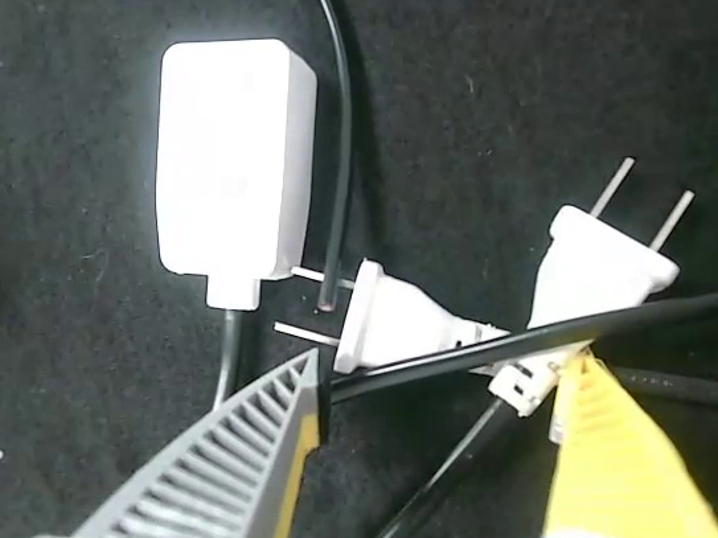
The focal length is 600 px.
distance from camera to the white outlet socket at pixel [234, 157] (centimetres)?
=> 12.6 cm
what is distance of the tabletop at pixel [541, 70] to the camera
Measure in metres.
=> 0.130 m
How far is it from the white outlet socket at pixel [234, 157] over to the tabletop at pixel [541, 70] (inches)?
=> 2.7 in
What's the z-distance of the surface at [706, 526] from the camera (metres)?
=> 0.076 m
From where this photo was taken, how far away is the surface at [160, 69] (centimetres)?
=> 15.3 cm
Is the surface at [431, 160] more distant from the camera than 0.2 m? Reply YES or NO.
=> NO
